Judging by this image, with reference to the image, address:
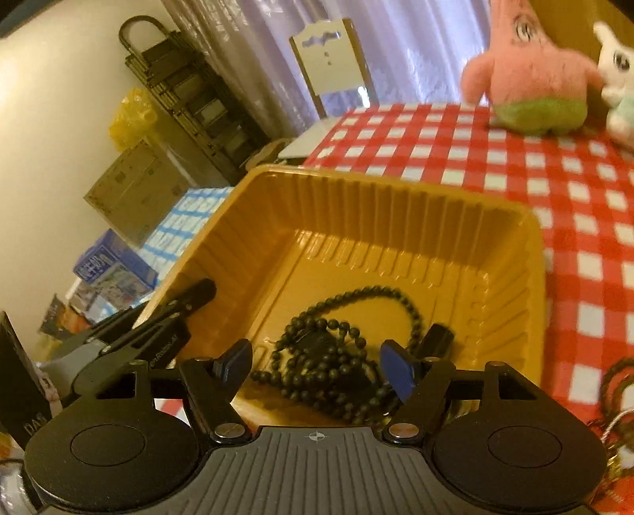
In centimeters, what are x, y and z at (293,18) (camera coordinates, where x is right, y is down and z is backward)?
(-11.2, -129.9, -109.3)

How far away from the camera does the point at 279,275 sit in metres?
0.303

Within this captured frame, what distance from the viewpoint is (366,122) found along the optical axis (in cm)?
49.2

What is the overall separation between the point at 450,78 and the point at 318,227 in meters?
1.274

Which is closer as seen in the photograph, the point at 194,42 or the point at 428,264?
the point at 428,264

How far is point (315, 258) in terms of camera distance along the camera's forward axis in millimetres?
302

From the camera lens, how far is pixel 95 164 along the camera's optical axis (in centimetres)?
137.0

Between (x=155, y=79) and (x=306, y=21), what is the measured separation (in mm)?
1049

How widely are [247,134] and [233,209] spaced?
6.779ft

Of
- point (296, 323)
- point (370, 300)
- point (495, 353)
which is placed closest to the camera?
point (495, 353)

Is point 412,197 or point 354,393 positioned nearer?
point 354,393

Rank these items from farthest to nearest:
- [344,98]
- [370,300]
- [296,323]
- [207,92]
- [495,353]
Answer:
[207,92] > [344,98] > [370,300] > [296,323] > [495,353]

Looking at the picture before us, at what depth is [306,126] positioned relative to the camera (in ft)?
5.726

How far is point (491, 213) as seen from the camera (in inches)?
7.93

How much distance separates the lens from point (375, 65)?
1.164 meters

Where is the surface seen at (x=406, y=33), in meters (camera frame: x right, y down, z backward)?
(0.402, -1.069, -0.948)

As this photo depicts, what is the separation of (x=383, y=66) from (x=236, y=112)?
47.20 inches

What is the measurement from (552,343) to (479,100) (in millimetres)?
336

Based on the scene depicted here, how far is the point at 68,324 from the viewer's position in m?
0.989

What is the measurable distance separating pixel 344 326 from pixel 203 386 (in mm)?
150

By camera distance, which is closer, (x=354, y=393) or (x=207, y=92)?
(x=354, y=393)

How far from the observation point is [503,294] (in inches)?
7.64

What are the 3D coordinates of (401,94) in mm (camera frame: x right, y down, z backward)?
(427, -893, -1238)
